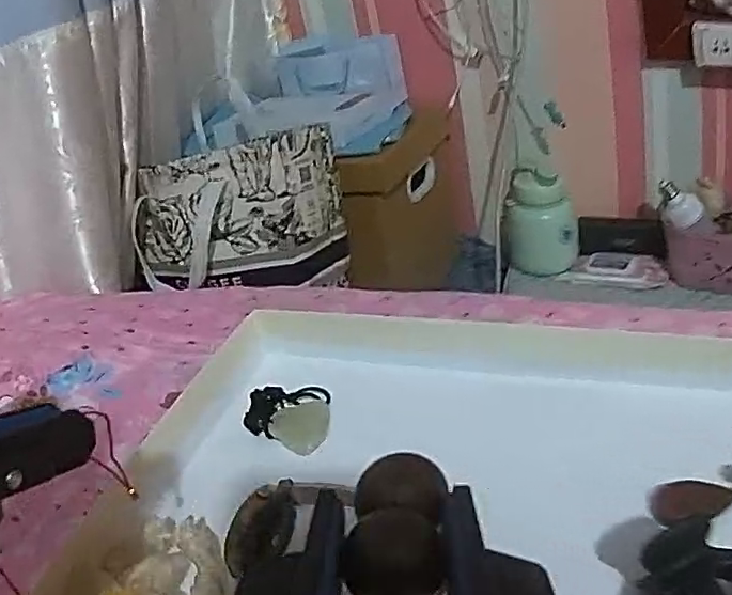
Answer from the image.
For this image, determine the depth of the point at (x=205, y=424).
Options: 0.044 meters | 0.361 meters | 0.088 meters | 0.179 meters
0.361 meters
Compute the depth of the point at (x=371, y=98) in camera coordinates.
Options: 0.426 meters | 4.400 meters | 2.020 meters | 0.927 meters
0.927 meters
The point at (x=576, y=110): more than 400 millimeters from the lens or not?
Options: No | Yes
Yes
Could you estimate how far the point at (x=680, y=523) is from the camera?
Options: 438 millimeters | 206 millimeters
206 millimeters
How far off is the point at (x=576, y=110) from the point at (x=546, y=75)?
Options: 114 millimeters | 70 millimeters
70 millimeters
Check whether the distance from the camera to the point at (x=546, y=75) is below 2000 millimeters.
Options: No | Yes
Yes
